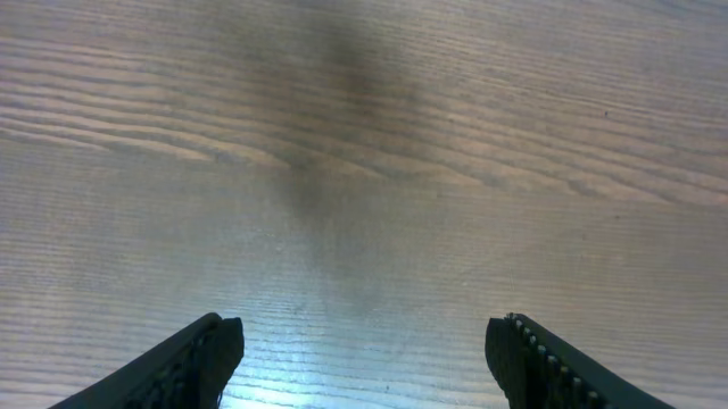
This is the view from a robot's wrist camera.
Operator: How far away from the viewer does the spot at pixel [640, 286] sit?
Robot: 32.4 centimeters.
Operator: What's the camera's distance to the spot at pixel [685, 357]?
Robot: 32.1 centimeters.
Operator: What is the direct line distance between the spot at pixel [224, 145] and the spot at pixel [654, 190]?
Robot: 38.3 centimeters.
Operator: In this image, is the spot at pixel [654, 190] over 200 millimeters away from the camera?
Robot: Yes.
